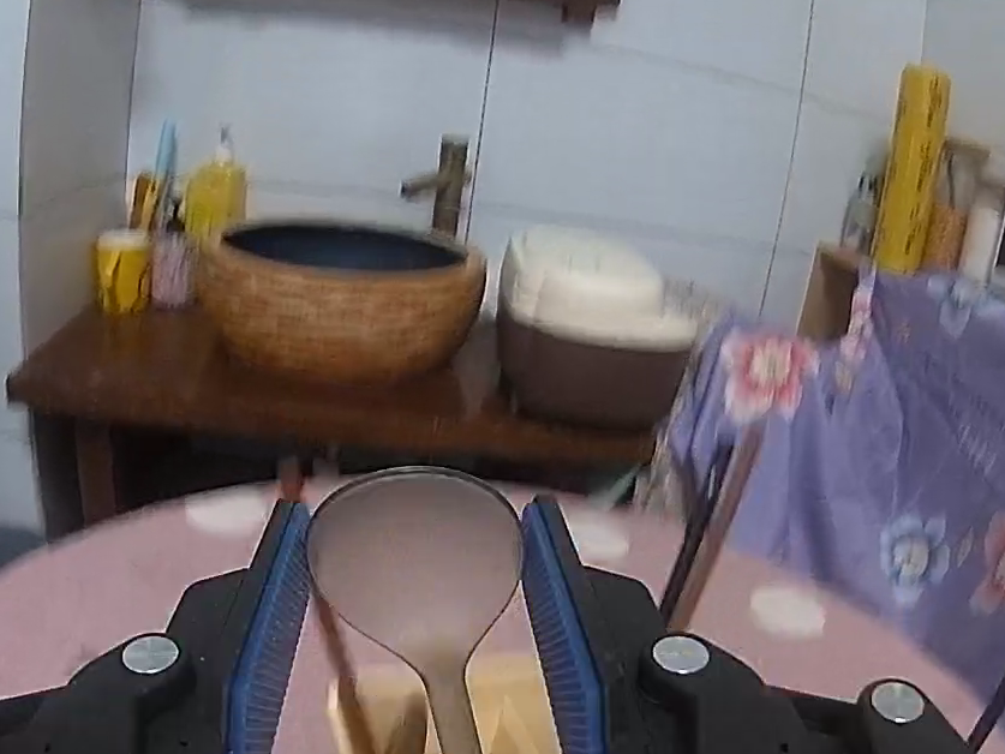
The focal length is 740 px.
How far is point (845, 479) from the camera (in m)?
0.824
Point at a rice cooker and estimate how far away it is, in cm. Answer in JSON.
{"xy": [591, 323], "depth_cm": 78.0}
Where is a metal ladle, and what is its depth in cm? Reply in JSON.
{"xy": [417, 563], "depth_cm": 11.2}
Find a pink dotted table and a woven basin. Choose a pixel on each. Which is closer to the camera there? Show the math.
Pink dotted table: pixel (81, 605), depth ≈ 45.3 cm
Woven basin: pixel (351, 293), depth ≈ 81.3 cm
Comparison: 45.3 < 81.3
Closer to the camera: pink dotted table
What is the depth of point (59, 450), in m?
0.930
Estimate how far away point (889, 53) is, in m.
1.167
